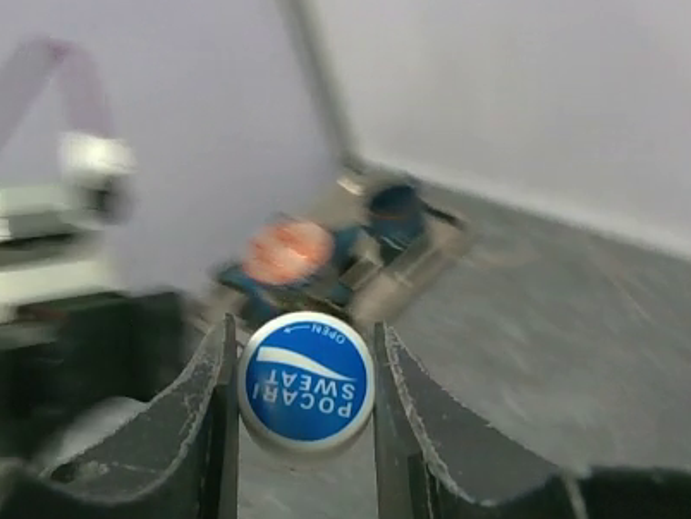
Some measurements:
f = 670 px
Q1. How far away does point x=315, y=497 sit from the point where this was shot?
A1. 67.5 centimeters.

Q2. Which of these two is further from the camera: the blue cap at pixel x=306, y=382, point x=476, y=179?
A2. Point x=476, y=179.

Q3. Is it point x=576, y=413 or point x=160, y=148 that's closer to the camera?
A3. Point x=576, y=413.

Q4. Using depth, how far is the blue cap at pixel x=306, y=382 from point x=576, y=413?
A4. 59.5 centimeters.

Q5. Is point x=303, y=296 at less than 100 centimeters from the camera? Reply YES or NO.
A5. YES.

Q6. how much behind point x=109, y=296 is point x=434, y=23
A6. 55.3 centimeters.

